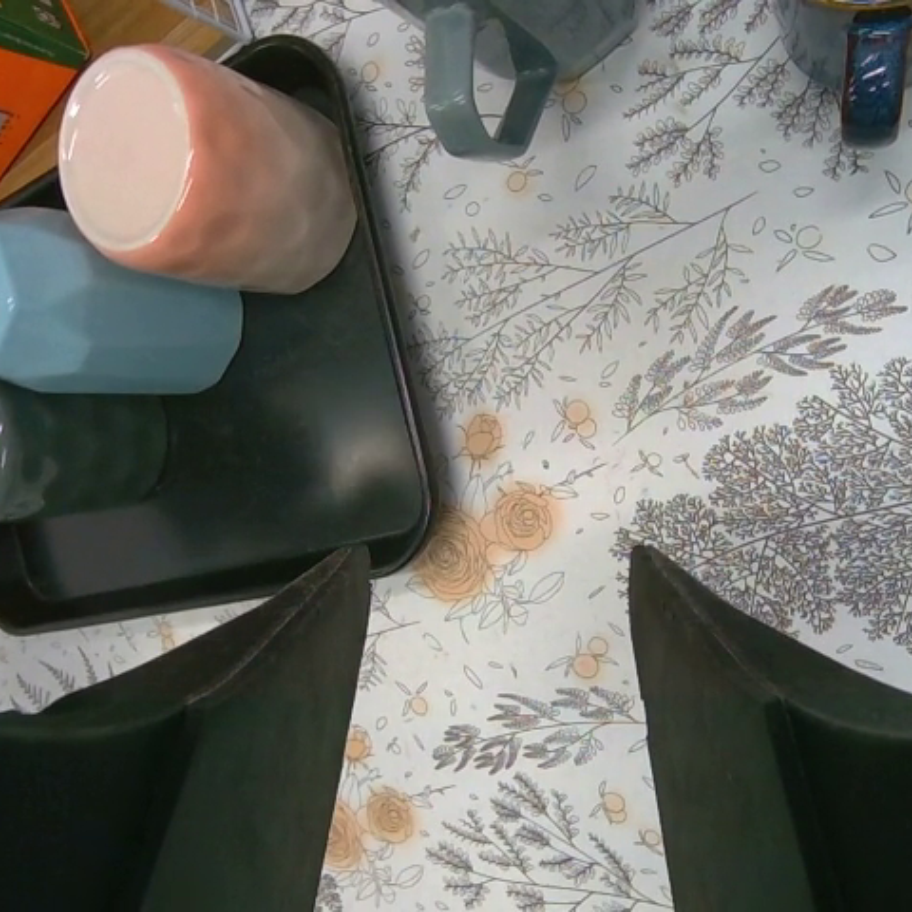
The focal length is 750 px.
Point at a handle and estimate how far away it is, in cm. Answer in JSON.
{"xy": [876, 61], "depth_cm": 18.4}
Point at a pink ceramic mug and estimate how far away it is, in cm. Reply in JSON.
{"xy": [206, 179], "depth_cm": 26.5}
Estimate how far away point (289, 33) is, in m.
0.34
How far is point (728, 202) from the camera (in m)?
0.27
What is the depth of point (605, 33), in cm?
25.6
